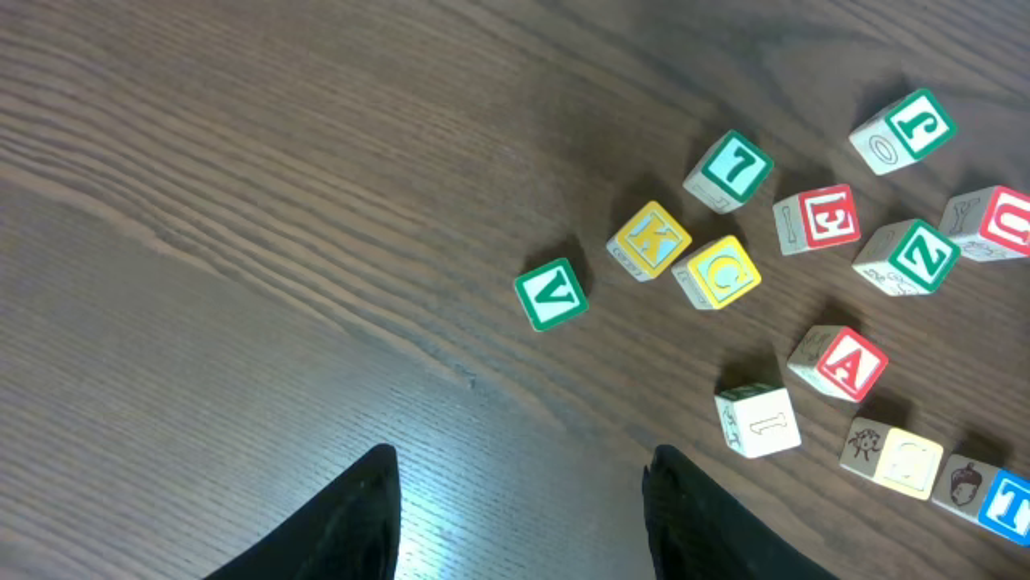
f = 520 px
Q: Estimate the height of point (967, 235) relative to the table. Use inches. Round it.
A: about 1 inch
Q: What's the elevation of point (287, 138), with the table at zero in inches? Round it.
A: about 0 inches
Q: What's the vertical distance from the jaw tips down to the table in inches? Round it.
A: about 8 inches
